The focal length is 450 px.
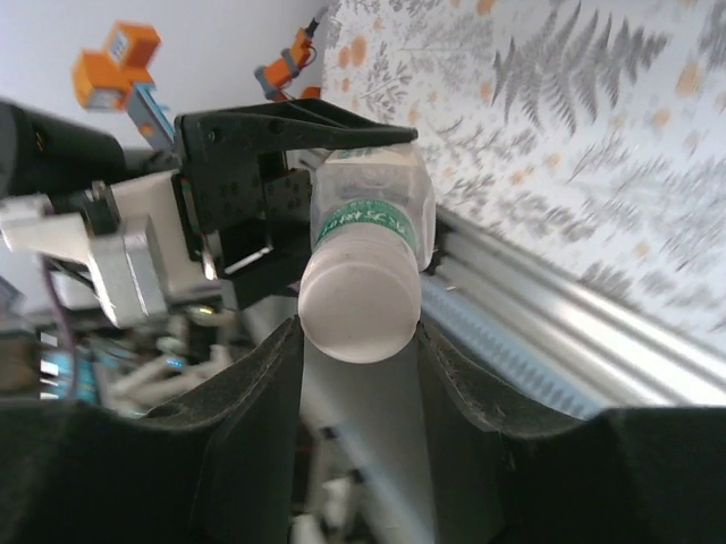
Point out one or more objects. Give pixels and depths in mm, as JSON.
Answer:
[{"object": "small round white plastic cap", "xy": [357, 312], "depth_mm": 139}]

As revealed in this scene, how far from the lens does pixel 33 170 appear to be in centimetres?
22.6

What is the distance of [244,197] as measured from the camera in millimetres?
253

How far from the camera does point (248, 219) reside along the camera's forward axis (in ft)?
0.877

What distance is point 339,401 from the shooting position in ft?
2.750

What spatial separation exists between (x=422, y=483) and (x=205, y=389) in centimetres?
63.3

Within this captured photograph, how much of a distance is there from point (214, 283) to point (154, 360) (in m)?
1.197

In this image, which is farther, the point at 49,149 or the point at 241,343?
the point at 241,343

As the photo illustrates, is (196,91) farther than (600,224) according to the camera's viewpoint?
Yes

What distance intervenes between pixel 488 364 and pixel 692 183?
0.267m

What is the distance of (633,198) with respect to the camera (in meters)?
0.339

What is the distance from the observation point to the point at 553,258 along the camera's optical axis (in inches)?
15.99

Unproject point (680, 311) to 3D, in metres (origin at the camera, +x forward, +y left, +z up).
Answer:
(0.322, -0.230, -0.030)

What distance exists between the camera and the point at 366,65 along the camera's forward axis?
2.004 ft

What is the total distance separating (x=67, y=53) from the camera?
1.941 ft

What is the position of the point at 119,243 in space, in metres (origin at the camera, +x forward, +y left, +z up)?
(0.184, 0.102, 0.011)

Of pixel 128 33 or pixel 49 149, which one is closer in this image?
pixel 49 149

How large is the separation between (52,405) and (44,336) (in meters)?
0.848
